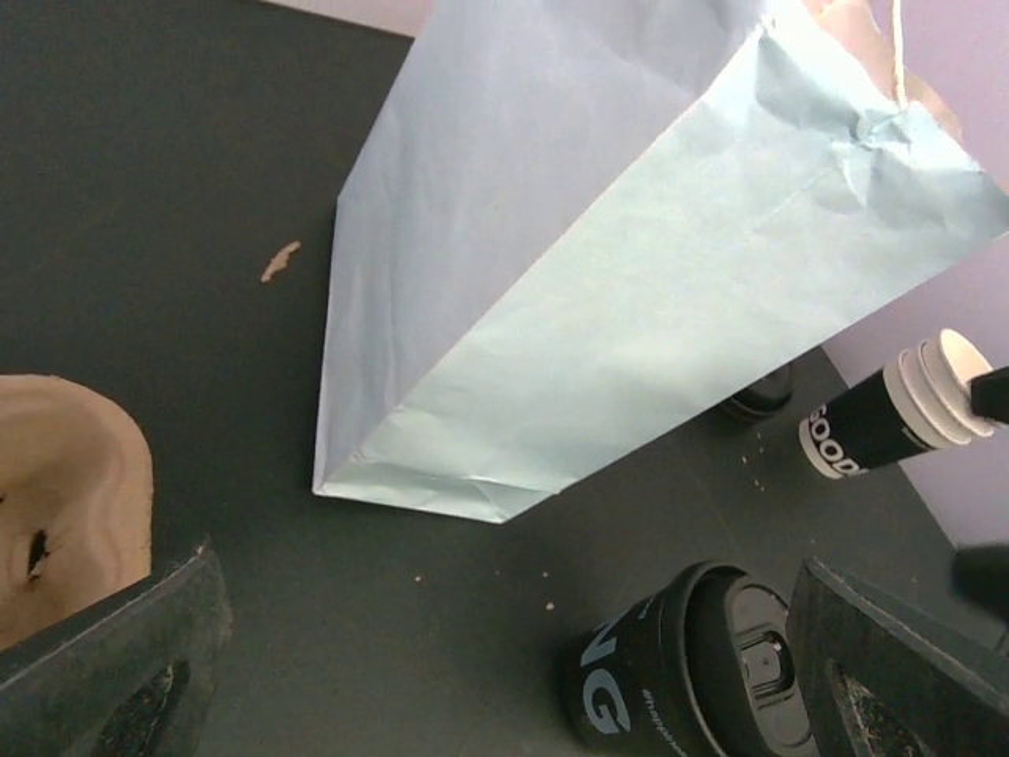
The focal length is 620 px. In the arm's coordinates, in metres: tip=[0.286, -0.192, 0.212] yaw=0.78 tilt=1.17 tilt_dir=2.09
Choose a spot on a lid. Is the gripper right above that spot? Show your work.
Lid: at (741, 666)
Where the gripper would land: (234, 742)
Error right in the image ≈ 0.155 m
Error up in the image ≈ 0.025 m
Image right, in the arm's axes = (cos(yaw), sin(yaw)) = (cos(0.78), sin(0.78)) = (0.711, 0.703)
Image up, in the arm's axes = (-sin(yaw), cos(yaw)) = (-0.703, 0.711)
Move = error right · image right + error up · image up = 0.155 · (0.711, 0.703) + 0.025 · (-0.703, 0.711) = (0.093, 0.127) m
Goal = tip + move = (0.286, -0.192) + (0.093, 0.127) = (0.379, -0.065) m
Length of the move = √(0.093² + 0.127²) = 0.157 m
Lined up (within 0.02 m)? 0.157 ≥ 0.02, so no
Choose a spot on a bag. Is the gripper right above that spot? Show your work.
Bag: at (610, 208)
Where the gripper would land: (234, 742)
Error right in the image ≈ 0.028 m
Error up in the image ≈ 0.109 m
Image right, in the arm's axes = (cos(yaw), sin(yaw)) = (cos(0.78), sin(0.78)) = (0.711, 0.703)
Image up, in the arm's axes = (-sin(yaw), cos(yaw)) = (-0.703, 0.711)
Move = error right · image right + error up · image up = 0.028 · (0.711, 0.703) + 0.109 · (-0.703, 0.711) = (-0.057, 0.097) m
Goal = tip + move = (0.286, -0.192) + (-0.057, 0.097) = (0.229, -0.095) m
Length of the move = √((-0.057)² + 0.097²) = 0.113 m
Lined up (within 0.02 m)? 0.113 ≥ 0.02, so no
